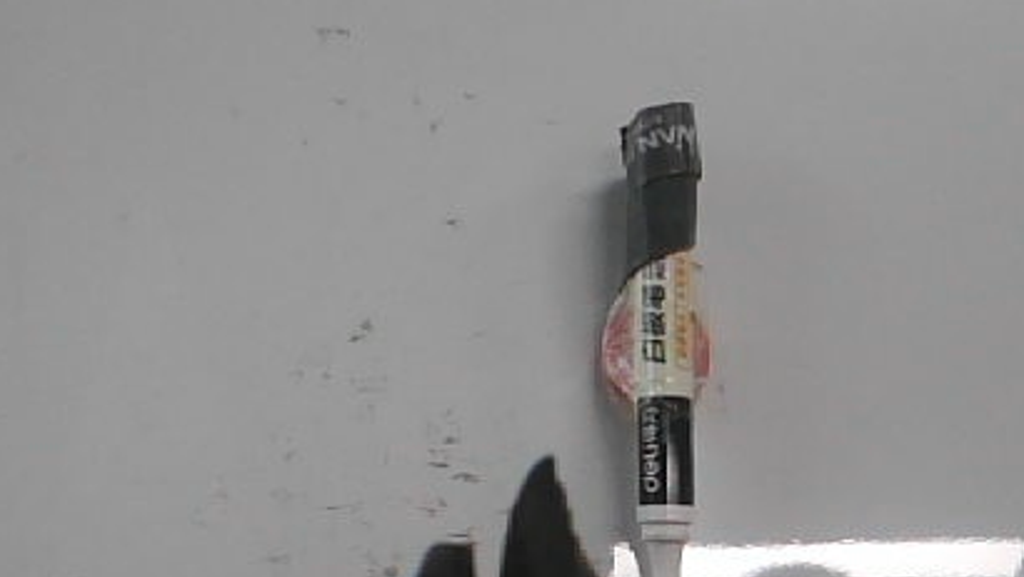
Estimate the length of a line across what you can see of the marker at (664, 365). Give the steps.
True span ~ 2.7 cm
Opposite edges: (605, 365), (705, 365)
Apparent span = 705 - 605 = 100 px
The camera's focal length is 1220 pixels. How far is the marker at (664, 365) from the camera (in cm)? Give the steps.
Depth = focal length * true span / apparent span = 1220 * 2.7 / 100 = 32.9 cm
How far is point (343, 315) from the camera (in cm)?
34.7
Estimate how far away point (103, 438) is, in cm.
34.0
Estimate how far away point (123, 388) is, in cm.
34.4
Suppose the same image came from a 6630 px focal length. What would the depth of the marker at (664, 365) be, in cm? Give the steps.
Depth = focal length * true span / apparent span = 6630 * 2.7 / 100 = 179.0 cm
